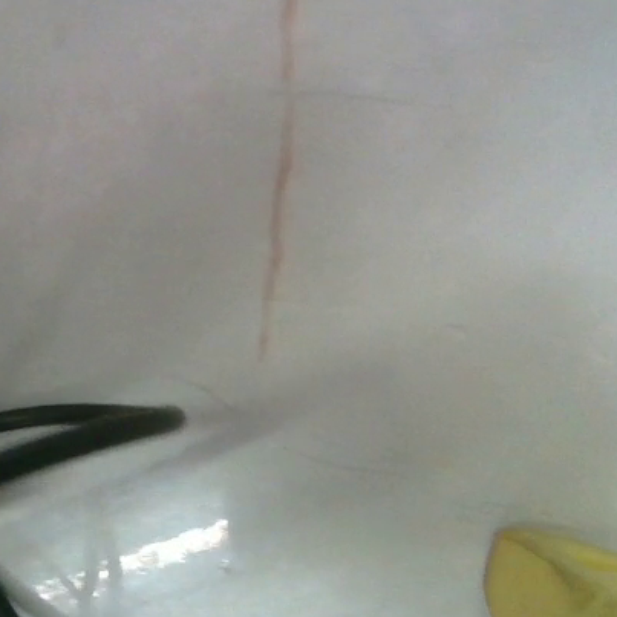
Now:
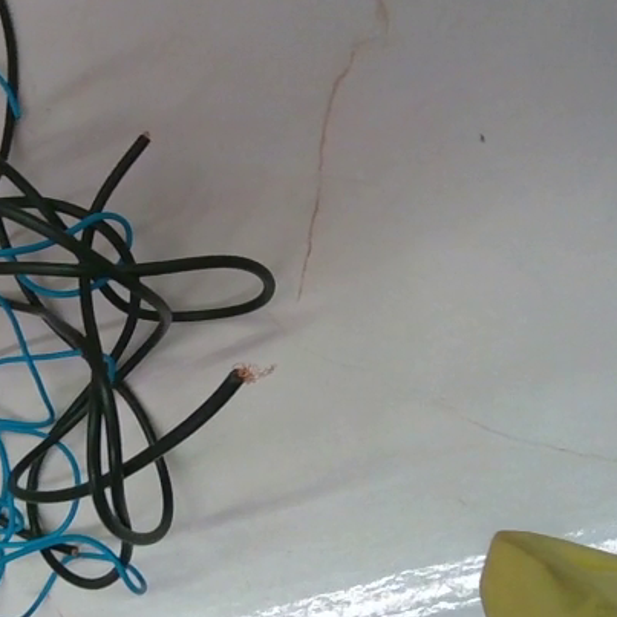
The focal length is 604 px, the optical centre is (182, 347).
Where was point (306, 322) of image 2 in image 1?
[282, 401]
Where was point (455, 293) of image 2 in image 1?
[574, 324]
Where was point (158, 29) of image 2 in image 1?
out of view
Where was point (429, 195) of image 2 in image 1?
[527, 123]
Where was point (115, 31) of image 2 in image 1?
out of view
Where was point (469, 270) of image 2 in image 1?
[603, 277]
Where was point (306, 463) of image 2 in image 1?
out of view
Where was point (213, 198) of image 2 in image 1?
[57, 160]
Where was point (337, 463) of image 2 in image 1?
out of view
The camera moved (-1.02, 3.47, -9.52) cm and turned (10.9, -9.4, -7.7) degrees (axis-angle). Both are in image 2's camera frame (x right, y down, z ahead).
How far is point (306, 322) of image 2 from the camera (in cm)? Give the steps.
Same point in image 1: (282, 401)
Lens distortion: small
With the camera's turn undone = (282, 401) rotated by (-10.9, 9.4, 7.7) degrees = (377, 546)
Shift in y = 546 − 322 = 224 px
Pixels from centre = 546 − 347 = 199 px
Depth = (focal length × move down − pixels from centre × move ahead) ÷ shift = (604 × 3.47 − 199 × (-9.52)) ÷ 224 = (2095.88 − (-1894.48)) ÷ 224 = 3990.36 ÷ 224 = 17.8 cm
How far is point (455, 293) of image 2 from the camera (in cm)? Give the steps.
Same point in image 1: (574, 324)
Lens distortion: small
With the camera's turn undone = (574, 324) rotated by (-10.9, 9.4, 7.7) degrees = (735, 513)
Shift in x = 735 − 455 = 280 px
Pixels from centre = 735 − 182 = 553 px
Depth = (focal length × move right − pixels from centre × move ahead) ÷ shift = (604 × (-1.02) − 553 × (-9.52)) ÷ 280 = (-616.08 − (-5264.56)) ÷ 280 = 4648.48 ÷ 280 = 16.6 cm
